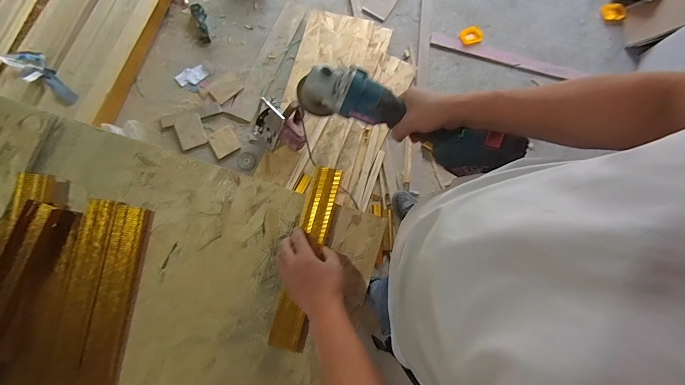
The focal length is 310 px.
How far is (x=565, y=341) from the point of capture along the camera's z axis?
0.17 m

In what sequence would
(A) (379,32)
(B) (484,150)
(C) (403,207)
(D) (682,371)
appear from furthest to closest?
(A) (379,32)
(C) (403,207)
(B) (484,150)
(D) (682,371)

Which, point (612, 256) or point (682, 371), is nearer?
point (682, 371)

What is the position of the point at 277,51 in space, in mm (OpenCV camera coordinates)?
(-313, -677, 1497)

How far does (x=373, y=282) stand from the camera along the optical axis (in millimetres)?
1211

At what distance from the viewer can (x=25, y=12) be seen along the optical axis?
1.49m

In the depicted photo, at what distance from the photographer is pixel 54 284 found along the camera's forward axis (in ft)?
1.70

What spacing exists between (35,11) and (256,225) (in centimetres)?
188.1

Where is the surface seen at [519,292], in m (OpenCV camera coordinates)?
(0.121, 0.068, 0.214)

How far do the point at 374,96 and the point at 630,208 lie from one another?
0.36 meters

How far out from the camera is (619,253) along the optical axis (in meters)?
0.17

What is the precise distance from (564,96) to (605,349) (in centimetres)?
30.8

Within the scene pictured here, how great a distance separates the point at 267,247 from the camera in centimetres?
54.5

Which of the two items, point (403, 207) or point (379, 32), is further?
point (379, 32)

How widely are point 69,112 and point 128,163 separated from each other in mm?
1033

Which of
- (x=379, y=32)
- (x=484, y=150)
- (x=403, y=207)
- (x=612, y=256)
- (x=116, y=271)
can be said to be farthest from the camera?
(x=379, y=32)

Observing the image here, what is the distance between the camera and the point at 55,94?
1.24m

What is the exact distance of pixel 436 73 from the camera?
1515 millimetres

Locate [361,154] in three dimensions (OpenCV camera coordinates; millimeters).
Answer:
(84, -172, 1404)

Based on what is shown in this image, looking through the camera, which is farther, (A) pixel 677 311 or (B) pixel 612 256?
(B) pixel 612 256

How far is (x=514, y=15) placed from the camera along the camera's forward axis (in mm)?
1571

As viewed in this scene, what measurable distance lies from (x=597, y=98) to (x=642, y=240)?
0.25 m

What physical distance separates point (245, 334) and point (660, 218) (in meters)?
0.54
